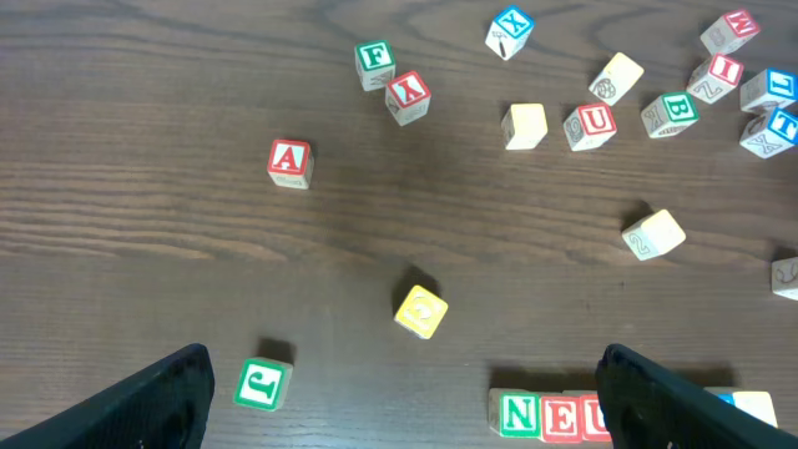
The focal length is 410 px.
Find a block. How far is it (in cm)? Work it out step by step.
Pixel: (655, 236)
Edges: (643, 218), (664, 253)
Size in the image = √((664 − 643)² + (253 − 218)²) = 41 px
Physical size ≈ 3.3 cm
Distance from the camera = focal length × physical size / size in the image = 410 × 3.3 / 41 = 33.0 cm
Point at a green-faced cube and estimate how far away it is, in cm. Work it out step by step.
Pixel: (262, 391)
Edges: (256, 408), (269, 359)
Size in the image = √((269 − 256)² + (408 − 359)²) = 51 px
Physical size ≈ 3.4 cm
Distance from the camera = focal length × physical size / size in the image = 410 × 3.4 / 51 = 27.3 cm
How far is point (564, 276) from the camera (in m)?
0.352
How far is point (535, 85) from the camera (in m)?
0.404
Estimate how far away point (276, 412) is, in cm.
30.7
